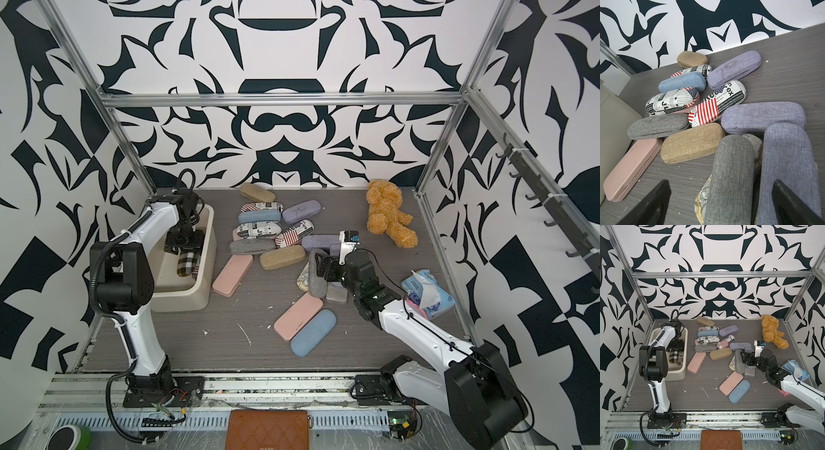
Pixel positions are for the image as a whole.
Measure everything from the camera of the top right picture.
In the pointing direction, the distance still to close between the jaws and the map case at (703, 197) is 63 mm.
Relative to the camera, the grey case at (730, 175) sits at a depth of 167 mm.
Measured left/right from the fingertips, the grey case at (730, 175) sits 10 mm to the right.
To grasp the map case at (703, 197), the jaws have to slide left.
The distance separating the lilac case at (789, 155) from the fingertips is 105 mm.
